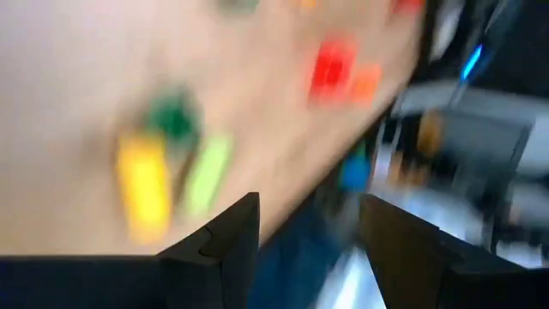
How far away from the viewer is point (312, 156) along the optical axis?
1.360 feet

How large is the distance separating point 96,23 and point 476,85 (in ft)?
2.43

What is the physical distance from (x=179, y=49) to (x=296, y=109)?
0.17 metres

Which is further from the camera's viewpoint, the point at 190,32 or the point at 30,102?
the point at 190,32

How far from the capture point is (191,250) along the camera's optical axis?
0.06 meters

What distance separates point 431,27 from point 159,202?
0.70 meters

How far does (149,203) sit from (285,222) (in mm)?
250

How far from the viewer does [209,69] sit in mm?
234

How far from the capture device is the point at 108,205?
205 mm

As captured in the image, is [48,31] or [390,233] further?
[48,31]

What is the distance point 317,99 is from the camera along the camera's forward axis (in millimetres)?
374

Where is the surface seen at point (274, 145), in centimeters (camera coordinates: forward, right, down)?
(33.5, -0.3, -1.5)

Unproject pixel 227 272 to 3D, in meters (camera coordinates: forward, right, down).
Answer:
(0.065, -0.011, 0.027)

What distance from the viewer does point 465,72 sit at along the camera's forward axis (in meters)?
0.64

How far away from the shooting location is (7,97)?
147mm

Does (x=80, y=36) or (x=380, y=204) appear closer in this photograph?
(x=380, y=204)

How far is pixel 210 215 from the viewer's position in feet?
0.95

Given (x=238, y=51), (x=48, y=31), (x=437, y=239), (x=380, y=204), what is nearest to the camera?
(x=437, y=239)

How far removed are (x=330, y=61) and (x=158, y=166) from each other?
268mm

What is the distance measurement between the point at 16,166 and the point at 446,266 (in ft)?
0.70

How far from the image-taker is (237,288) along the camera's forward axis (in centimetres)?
7.3

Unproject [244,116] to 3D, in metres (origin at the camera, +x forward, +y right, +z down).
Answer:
(0.281, -0.033, -0.042)

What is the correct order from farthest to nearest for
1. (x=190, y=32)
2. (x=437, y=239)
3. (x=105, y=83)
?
(x=190, y=32) > (x=105, y=83) > (x=437, y=239)
